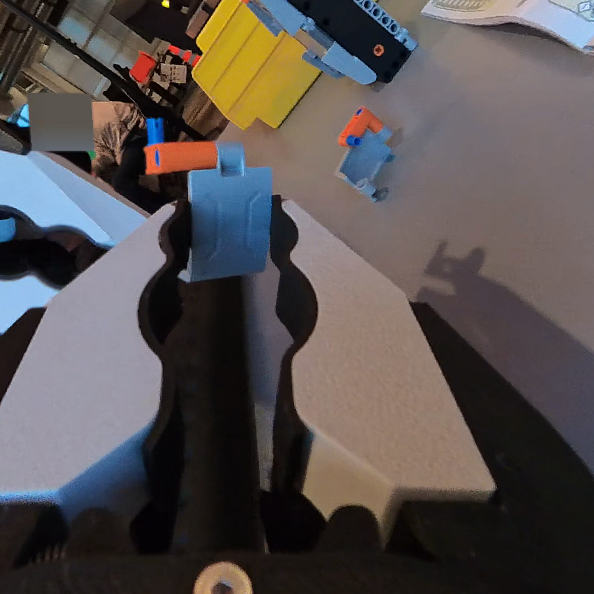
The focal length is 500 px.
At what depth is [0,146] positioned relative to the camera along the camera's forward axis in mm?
153

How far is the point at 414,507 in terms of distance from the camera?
0.07m

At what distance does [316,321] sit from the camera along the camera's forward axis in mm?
92

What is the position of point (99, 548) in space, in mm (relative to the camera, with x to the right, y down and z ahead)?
(-23, 28, 58)

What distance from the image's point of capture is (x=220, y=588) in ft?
0.18

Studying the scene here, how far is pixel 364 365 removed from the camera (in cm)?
8.5

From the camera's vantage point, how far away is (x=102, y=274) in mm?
98

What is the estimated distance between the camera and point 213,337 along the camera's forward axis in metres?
0.32

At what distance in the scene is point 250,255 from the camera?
0.470 feet

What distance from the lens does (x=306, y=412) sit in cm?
7.6

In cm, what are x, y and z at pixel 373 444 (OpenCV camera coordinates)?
(0.9, 2.0, 7.4)
